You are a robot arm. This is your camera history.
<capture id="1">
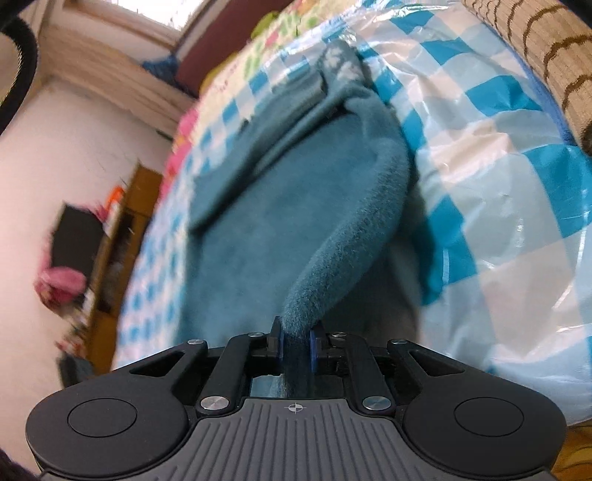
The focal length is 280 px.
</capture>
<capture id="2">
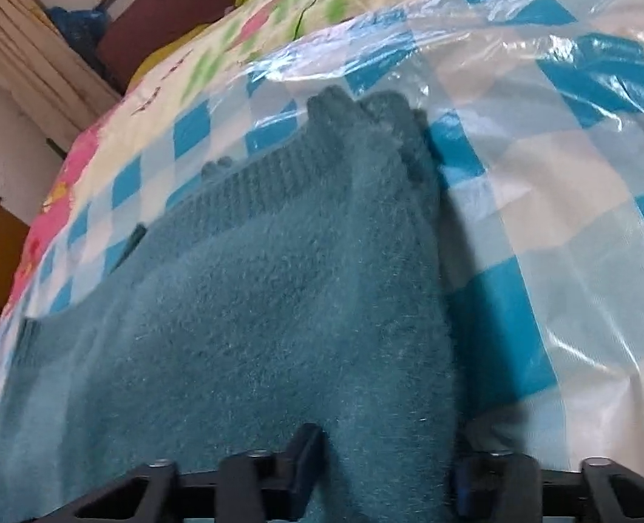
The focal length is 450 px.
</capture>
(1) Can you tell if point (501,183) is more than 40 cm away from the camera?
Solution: No.
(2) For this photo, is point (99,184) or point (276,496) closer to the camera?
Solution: point (276,496)
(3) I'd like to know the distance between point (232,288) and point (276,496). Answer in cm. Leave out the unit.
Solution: 12
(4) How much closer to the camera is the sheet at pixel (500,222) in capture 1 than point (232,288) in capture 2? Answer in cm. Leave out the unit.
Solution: 8
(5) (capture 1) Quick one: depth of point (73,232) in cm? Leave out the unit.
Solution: 141
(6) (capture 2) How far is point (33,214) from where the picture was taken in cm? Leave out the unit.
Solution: 202
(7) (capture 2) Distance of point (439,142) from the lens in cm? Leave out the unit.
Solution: 23
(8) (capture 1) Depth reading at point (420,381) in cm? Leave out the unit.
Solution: 6
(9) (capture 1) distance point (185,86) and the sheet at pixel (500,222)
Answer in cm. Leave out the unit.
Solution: 264
